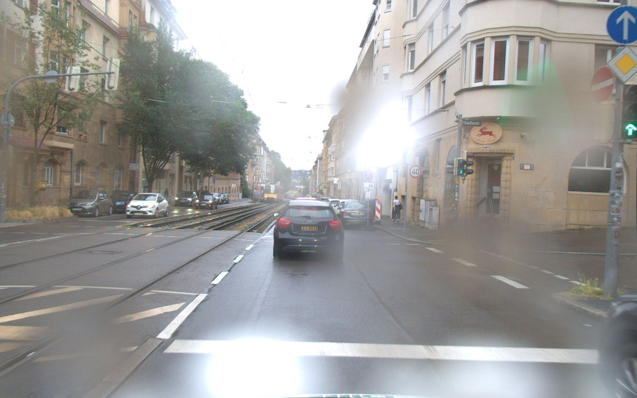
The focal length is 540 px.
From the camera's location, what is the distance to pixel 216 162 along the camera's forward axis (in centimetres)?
6985

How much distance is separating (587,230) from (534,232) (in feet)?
6.20

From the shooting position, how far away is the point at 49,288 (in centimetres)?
782

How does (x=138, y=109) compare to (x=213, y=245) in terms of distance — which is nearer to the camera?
(x=213, y=245)

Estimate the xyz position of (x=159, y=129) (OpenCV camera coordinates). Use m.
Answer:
(-12.62, -4.86, 41.01)

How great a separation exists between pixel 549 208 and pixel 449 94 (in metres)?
7.71

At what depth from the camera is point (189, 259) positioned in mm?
12064

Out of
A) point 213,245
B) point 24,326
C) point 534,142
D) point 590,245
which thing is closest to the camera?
point 24,326

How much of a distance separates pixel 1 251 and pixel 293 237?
670cm

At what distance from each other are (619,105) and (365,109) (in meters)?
38.9

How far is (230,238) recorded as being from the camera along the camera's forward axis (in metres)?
18.2

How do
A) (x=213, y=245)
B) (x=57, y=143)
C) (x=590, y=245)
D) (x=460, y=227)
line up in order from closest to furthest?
(x=213, y=245)
(x=590, y=245)
(x=460, y=227)
(x=57, y=143)

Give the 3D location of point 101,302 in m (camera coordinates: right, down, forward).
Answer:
(-2.86, 1.31, 6.88)

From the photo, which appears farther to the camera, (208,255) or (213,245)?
(213,245)

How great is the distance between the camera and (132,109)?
3983 centimetres

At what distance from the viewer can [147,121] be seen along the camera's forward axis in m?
40.9

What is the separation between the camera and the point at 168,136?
42.0 metres

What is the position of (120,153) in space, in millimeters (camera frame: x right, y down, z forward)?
(-17865, -3580, 47132)

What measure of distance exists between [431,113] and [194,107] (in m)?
22.2

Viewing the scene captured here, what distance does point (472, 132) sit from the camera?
21.3 meters

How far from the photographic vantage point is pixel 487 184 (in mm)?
25430

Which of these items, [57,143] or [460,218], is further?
[57,143]

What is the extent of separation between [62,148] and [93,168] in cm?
615
